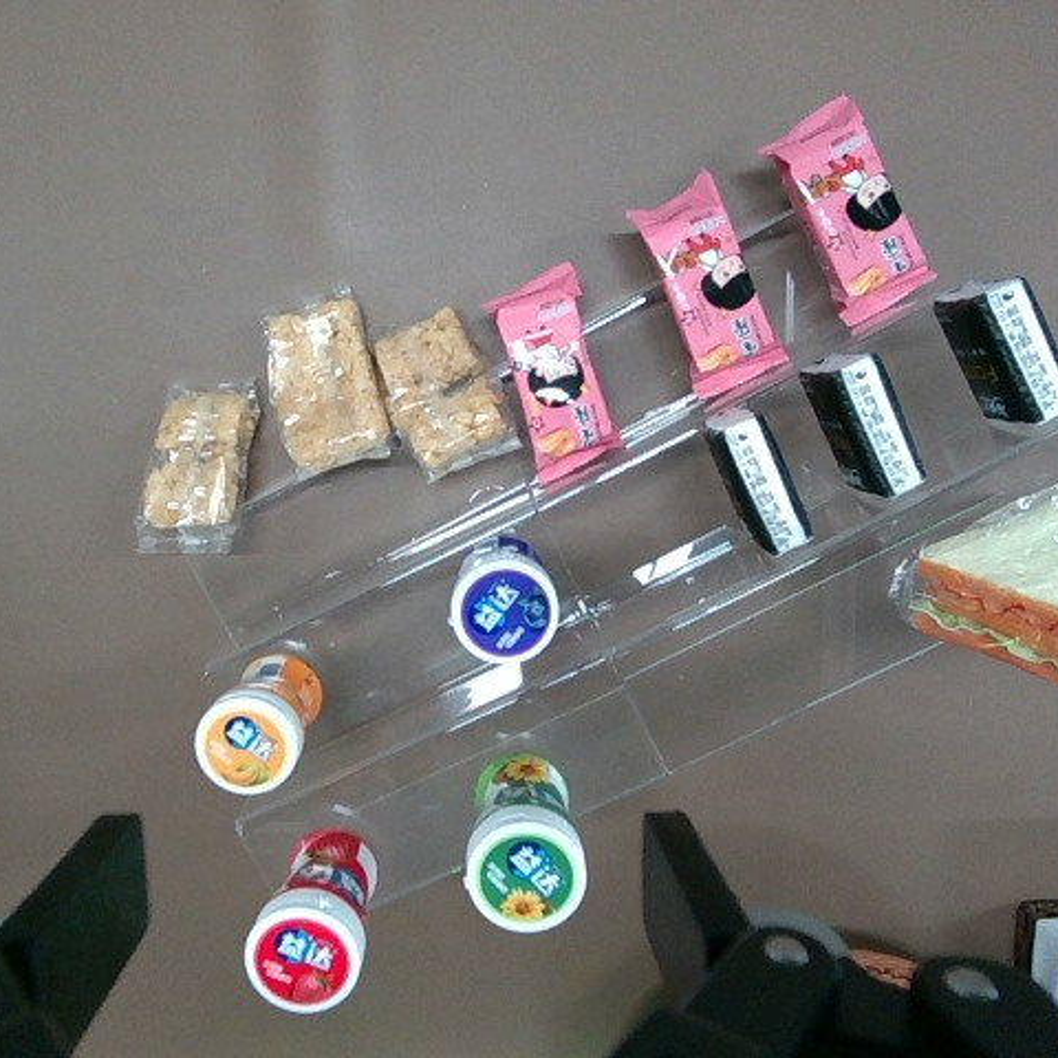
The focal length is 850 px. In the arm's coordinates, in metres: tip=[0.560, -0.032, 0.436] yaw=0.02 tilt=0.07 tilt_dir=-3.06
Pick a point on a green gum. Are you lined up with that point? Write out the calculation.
Green gum: pixel (523, 860)
Spot straight below the gripper: (478, 557)
Gap right in the picture ~ 0.021 m
Gap up in the picture ~ -0.127 m
Picture right, in the arm's axes = (cos(yaw), sin(yaw)) = (cos(0.02), sin(0.02)) = (1.000, 0.020)
Picture up, in the arm's axes = (-sin(yaw), cos(yaw)) = (-0.020, 1.000)
Move = gap right * picture right + gap up * picture up = 0.021 * (1.000, 0.020) + (-0.127) * (-0.020, 1.000) = (0.024, -0.127) m
Target = tip + move = (0.560, -0.032) + (0.024, -0.127) = (0.584, -0.159) m
Length of the move = sqrt(0.024**2 + (-0.127)**2) = 0.129 m
Lined up (within 0.02 m)? 0.129 >= 0.02, so no
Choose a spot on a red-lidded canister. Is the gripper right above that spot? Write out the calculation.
Red-lidded canister: pixel (307, 944)
Spot straight below the gripper: (478, 557)
Gap right in the picture ~ -0.080 m
Gap up in the picture ~ -0.170 m
Picture right, in the arm's axes = (cos(yaw), sin(yaw)) = (cos(0.02), sin(0.02)) = (1.000, 0.020)
Picture up, in the arm's axes = (-sin(yaw), cos(yaw)) = (-0.020, 1.000)
Move = gap right * picture right + gap up * picture up = -0.080 * (1.000, 0.020) + (-0.170) * (-0.020, 1.000) = (-0.077, -0.172) m
Target = tip + move = (0.560, -0.032) + (-0.077, -0.172) = (0.483, -0.204) m
Length of the move = sqrt((-0.077)**2 + (-0.172)**2) = 0.188 m
Lined up (within 0.02 m)? 0.188 >= 0.02, so no
